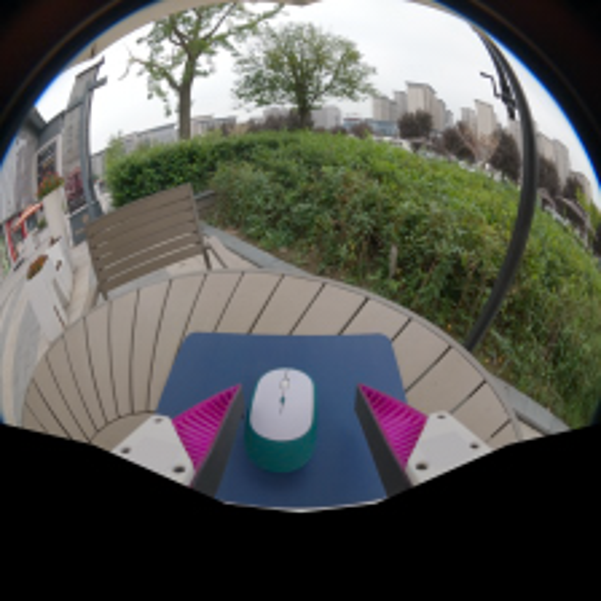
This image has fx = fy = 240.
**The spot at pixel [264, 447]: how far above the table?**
38 millimeters.

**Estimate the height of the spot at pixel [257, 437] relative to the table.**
44 millimeters.

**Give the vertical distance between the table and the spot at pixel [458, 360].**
0 millimeters.

